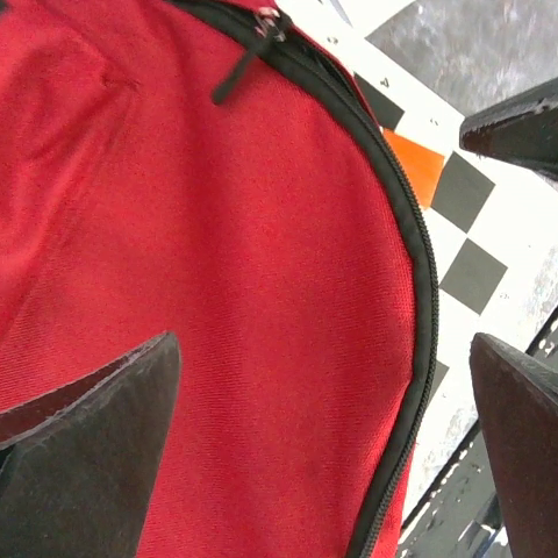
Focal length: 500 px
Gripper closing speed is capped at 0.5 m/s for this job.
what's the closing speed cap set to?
It's capped at 0.5 m/s.
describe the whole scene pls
Red fabric with a black curved zipper fills most of the view, with the zipper pull near the top. Dark gripper fingers come in from the left and right edges. On the right there's a white board with dark squares and an orange patch, on a mottled grey surface.
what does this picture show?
A wrist-camera view of dark gripper fingers over a red fabric item with a curved zipper, with a checkered board partly visible beside it.
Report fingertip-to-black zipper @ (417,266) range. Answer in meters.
0.047
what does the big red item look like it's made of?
Woven fabric
